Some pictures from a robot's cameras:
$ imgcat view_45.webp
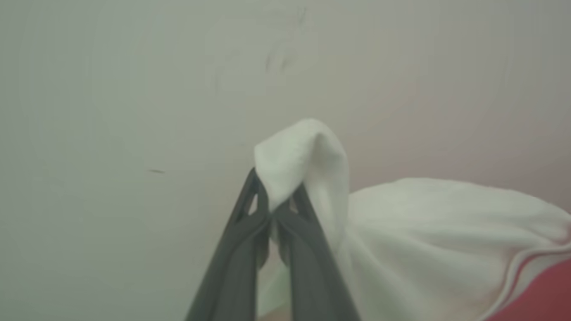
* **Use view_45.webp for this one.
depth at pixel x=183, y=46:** 24.6 cm.
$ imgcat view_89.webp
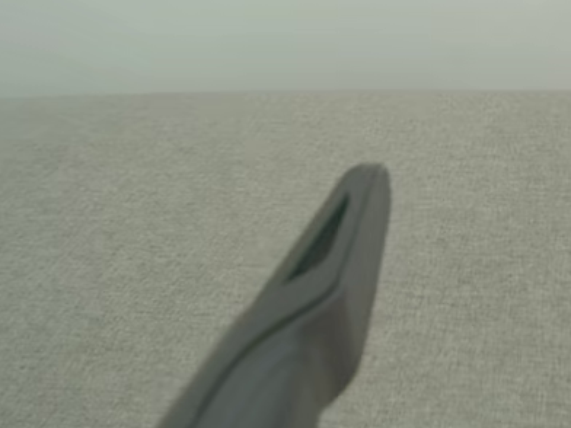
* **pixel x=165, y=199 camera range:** 43.6 cm.
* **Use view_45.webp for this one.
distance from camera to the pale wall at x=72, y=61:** 26.1 cm.
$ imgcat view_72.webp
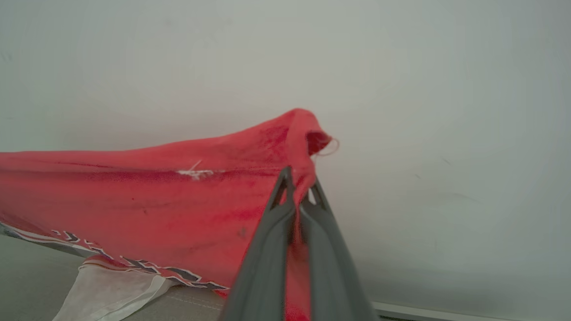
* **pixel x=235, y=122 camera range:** 27.6 cm.
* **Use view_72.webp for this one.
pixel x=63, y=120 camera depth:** 32.9 cm.
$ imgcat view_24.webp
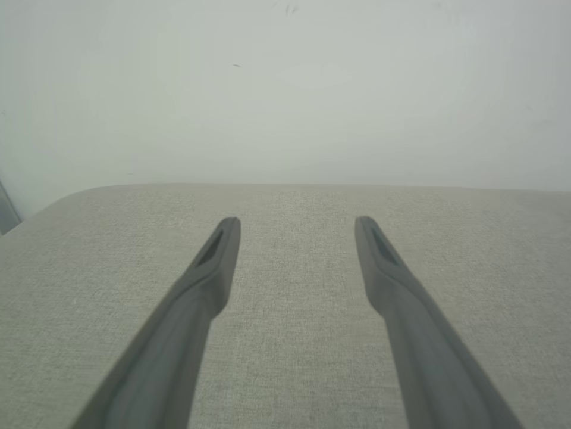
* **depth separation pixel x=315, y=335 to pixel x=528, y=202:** 15.9 cm.
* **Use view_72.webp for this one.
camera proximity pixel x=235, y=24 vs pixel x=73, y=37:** Pixel x=235, y=24.
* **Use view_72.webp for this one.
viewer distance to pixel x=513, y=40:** 17.3 cm.
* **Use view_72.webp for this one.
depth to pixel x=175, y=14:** 21.9 cm.
